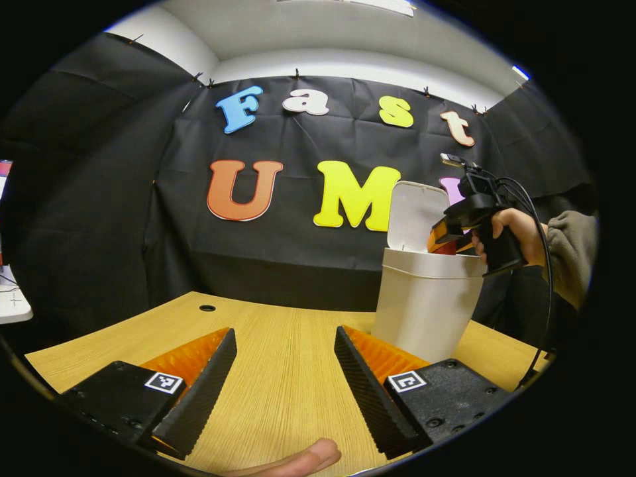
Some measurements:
estimated depth of the point at (126,179)	56.1 centimeters
the point at (327,387) to the bin @ (427,305) dist	24.4 centimeters
distance camera to the wooden table @ (278,397)	25.0 centimeters
more remote of the point at (233,301) and the bin @ (427,305)	the point at (233,301)
depth of the point at (132,230)	62.2 centimeters
nearest to cam (the point at (419,173)|the point at (298,264))	the point at (298,264)
